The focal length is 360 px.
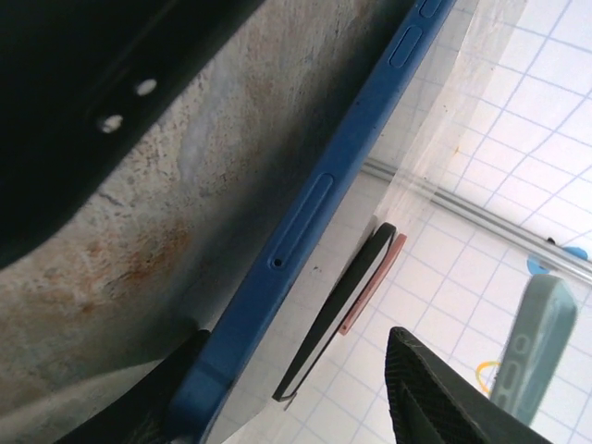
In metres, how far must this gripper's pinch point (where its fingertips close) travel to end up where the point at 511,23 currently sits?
0.40

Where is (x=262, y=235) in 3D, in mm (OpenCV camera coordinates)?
(-9, 3, 97)

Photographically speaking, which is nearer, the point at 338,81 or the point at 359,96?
the point at 359,96

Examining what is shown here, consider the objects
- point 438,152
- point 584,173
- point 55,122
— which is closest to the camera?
point 55,122

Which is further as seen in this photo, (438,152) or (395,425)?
(438,152)

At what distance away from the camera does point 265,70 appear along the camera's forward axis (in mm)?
60

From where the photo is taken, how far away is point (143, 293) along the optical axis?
2.51 inches

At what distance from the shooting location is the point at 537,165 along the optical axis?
601 mm

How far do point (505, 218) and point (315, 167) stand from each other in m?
0.86

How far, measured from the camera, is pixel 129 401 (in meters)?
0.06

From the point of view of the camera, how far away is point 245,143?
2.62 inches

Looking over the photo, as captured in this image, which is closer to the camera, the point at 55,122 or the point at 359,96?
the point at 55,122

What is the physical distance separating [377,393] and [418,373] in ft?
2.46

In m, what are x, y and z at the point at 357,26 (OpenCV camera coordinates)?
(0.014, -0.044, 0.080)

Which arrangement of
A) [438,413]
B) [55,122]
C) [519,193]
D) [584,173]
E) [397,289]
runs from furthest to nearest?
[397,289]
[519,193]
[584,173]
[438,413]
[55,122]

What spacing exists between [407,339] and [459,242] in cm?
81.2

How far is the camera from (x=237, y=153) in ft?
0.22

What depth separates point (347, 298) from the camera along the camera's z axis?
0.847 ft

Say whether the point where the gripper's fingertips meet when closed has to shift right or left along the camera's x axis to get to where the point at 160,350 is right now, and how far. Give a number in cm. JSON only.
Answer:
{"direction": "left", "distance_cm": 3.1}

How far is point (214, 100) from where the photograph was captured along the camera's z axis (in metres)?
0.05

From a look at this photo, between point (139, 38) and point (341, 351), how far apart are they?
798 mm

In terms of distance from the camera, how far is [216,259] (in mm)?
81

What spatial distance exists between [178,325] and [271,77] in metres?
0.06

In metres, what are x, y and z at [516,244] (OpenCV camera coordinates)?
(0.483, 0.045, 0.784)

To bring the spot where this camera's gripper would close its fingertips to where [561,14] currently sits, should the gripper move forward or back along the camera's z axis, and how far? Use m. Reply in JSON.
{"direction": "forward", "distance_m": 0.300}

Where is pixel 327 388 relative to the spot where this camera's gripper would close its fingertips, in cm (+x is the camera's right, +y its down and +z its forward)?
(6.7, 30.9, 65.6)

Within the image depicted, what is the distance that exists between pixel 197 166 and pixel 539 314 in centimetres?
16.6
